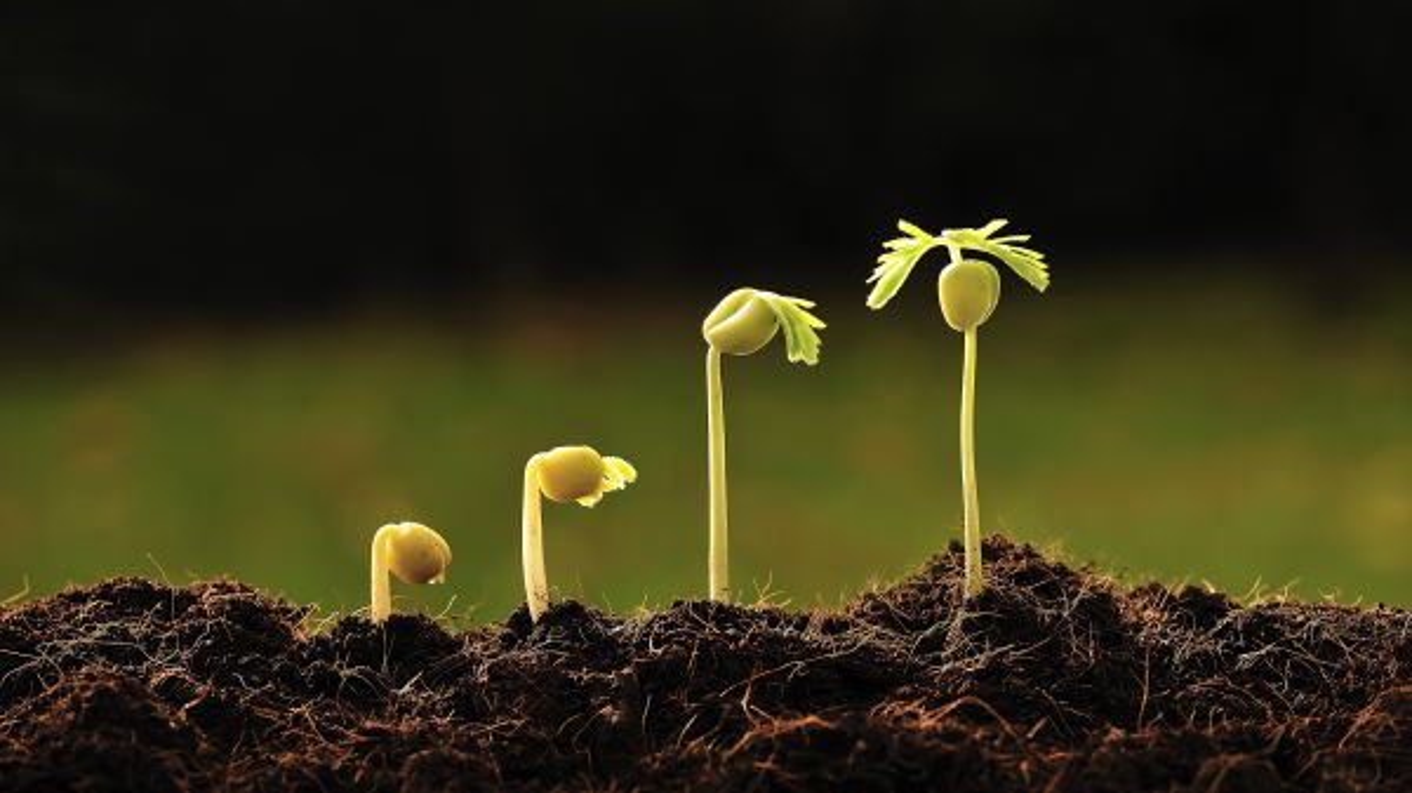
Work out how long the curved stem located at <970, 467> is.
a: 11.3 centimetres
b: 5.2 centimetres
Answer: b
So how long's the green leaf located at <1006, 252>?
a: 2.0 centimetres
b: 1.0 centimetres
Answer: a
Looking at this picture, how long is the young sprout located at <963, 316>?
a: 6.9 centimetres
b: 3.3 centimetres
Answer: a
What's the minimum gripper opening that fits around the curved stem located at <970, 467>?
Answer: 0.3 centimetres
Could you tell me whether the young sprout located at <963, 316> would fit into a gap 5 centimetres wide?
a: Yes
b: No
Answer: a
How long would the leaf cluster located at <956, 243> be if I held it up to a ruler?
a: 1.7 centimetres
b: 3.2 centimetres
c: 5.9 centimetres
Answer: b
